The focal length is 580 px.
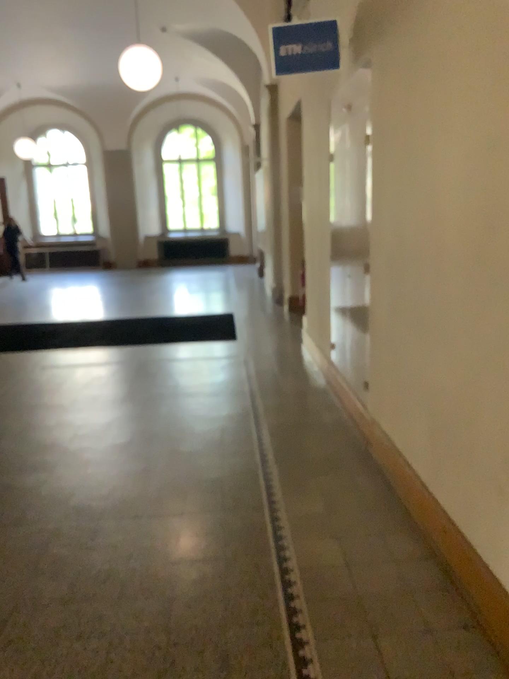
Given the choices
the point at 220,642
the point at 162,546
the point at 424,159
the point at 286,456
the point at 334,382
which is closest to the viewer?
the point at 220,642

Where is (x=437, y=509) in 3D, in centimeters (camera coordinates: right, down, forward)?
(75, 72, 233)

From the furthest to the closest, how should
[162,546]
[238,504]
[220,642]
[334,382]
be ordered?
1. [334,382]
2. [238,504]
3. [162,546]
4. [220,642]

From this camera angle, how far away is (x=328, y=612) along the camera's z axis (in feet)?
6.80

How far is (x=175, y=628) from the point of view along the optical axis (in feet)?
6.66

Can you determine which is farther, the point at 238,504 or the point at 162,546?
the point at 238,504

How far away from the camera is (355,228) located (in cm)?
373

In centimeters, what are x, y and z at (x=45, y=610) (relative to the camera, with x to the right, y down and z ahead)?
(-78, 104, 216)

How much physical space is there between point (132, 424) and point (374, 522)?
6.54ft

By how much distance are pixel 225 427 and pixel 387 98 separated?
89.8 inches

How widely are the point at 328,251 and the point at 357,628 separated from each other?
254cm

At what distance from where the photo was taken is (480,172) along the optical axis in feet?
6.00

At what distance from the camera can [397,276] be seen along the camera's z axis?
2.79 metres

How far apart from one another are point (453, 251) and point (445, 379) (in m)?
0.50

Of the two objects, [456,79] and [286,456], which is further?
[286,456]

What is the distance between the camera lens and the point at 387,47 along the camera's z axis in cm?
275

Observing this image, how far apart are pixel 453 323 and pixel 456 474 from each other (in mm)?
566

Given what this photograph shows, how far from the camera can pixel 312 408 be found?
4250 mm

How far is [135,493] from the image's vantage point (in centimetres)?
304

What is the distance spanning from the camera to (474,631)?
6.42 feet

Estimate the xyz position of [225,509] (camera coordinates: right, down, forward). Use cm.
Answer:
(-14, 87, 283)

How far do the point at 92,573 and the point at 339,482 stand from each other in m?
1.33

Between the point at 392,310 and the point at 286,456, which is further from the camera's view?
the point at 286,456
